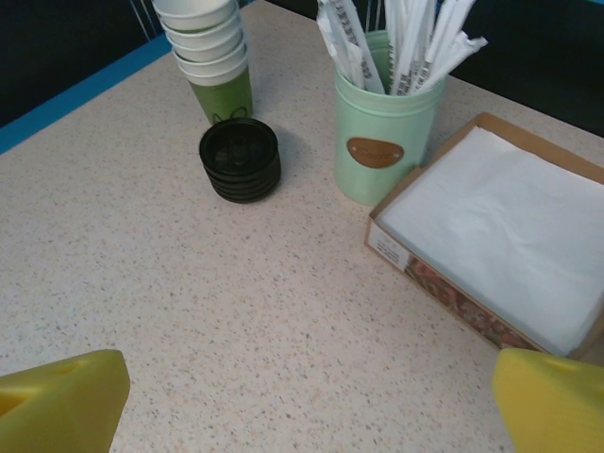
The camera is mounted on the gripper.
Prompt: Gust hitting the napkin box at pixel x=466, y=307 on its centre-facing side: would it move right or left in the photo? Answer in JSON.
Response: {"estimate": "right"}

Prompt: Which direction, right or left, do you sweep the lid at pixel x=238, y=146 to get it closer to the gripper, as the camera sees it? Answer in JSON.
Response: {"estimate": "right"}

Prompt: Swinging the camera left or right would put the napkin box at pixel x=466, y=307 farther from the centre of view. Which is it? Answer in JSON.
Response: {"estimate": "left"}

